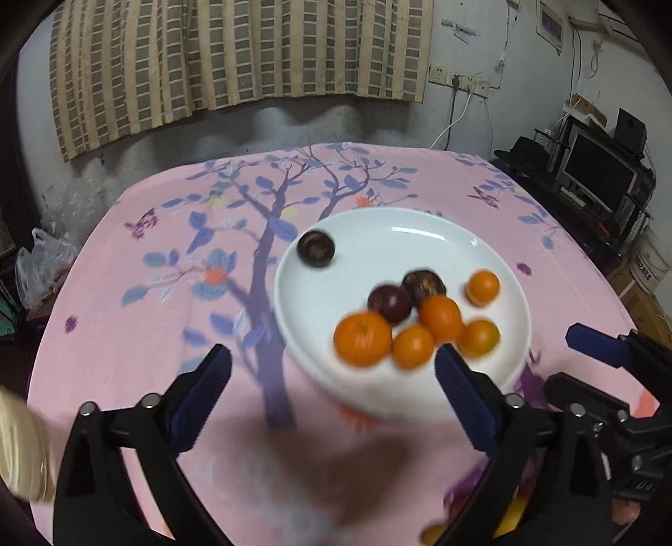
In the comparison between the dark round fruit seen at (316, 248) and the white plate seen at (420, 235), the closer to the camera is the dark round fruit.
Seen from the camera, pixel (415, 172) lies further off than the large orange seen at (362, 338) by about 28.8 centimeters.
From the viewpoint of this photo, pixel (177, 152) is 76.7 centimeters away.
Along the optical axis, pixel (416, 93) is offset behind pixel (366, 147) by 17.1 centimeters.
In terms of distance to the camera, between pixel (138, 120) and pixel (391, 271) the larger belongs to pixel (138, 120).
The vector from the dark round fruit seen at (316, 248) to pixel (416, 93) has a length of 80.8 centimeters.
